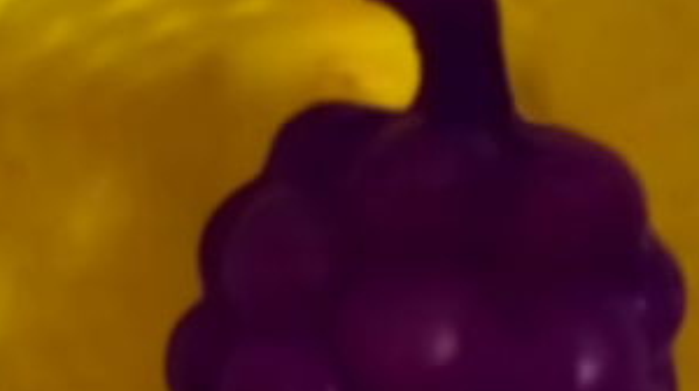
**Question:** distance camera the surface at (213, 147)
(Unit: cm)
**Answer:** 29.7 centimetres

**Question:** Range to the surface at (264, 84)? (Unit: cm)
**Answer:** 29.7 centimetres

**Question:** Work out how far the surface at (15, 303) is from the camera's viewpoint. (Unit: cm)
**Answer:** 22.8 centimetres

